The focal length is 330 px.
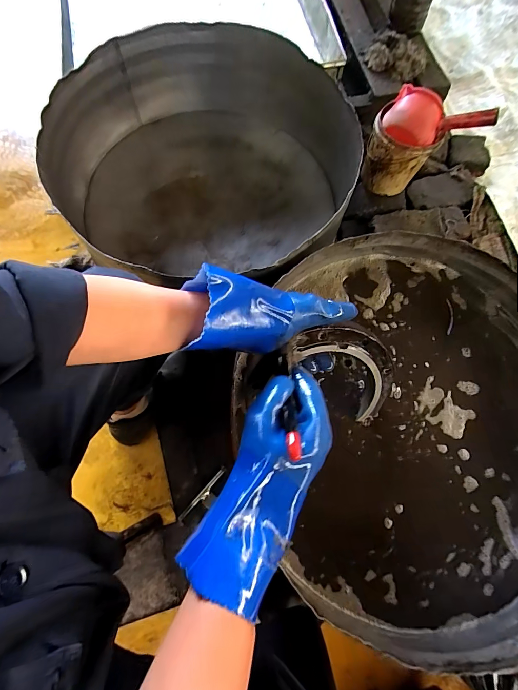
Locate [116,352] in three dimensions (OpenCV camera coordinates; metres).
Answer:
(-0.149, 0.008, 0.348)

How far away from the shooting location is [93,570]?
0.945 feet

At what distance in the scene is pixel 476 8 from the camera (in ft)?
4.16

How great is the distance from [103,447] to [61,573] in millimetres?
586

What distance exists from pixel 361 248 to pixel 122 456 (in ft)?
2.28

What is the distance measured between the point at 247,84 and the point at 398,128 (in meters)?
0.38

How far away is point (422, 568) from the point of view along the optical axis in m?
0.47

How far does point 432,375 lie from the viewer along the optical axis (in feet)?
1.84

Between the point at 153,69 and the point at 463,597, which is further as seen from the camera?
the point at 153,69

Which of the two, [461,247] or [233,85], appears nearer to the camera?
[461,247]

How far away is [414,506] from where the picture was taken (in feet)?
1.63

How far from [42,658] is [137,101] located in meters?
0.99

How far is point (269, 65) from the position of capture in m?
0.74

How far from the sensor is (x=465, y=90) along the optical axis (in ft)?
3.72

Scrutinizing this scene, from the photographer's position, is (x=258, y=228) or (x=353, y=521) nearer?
(x=353, y=521)

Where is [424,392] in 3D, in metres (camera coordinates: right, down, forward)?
(0.274, 0.080, 0.552)

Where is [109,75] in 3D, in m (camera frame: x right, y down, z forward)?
(-0.320, -0.576, 0.711)

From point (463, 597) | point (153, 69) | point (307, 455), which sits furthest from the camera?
point (153, 69)

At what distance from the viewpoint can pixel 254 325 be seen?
1.225ft

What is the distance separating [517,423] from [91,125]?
1023mm

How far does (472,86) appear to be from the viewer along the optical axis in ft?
3.72

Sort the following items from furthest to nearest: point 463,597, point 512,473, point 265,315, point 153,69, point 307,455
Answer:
point 153,69 > point 512,473 > point 463,597 > point 265,315 > point 307,455

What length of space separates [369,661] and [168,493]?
549 millimetres
